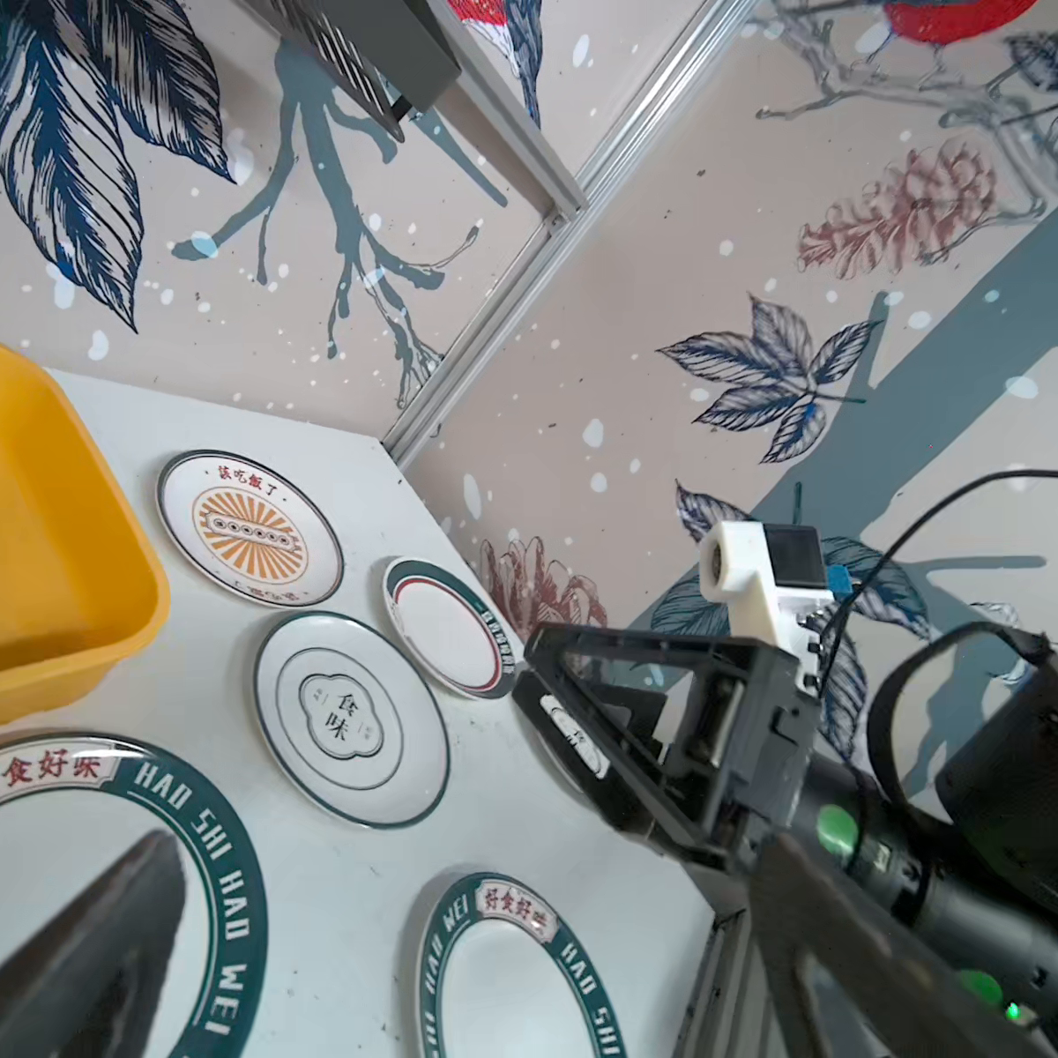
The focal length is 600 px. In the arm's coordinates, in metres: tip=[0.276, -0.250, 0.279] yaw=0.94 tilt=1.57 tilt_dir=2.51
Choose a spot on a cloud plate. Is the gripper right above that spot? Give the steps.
Cloud plate: at (345, 719)
Spot straight below the gripper: below the picture
Gap right in the picture ~ 0.086 m
Gap up in the picture ~ 0.297 m
Picture right, in the arm's axes = (cos(yaw), sin(yaw)) = (cos(0.94), sin(0.94)) = (0.590, 0.808)
Picture up, in the arm's axes = (-sin(yaw), cos(yaw)) = (-0.808, 0.590)
Move = gap right * picture right + gap up * picture up = 0.086 * (0.590, 0.808) + 0.297 * (-0.808, 0.590) = (-0.189, 0.245) m
Target = tip + move = (0.276, -0.250) + (-0.189, 0.245) = (0.087, -0.005) m
Length of the move = sqrt((-0.189)**2 + 0.245**2) = 0.309 m
Lined up (within 0.02 m)? 0.309 >= 0.02, so no
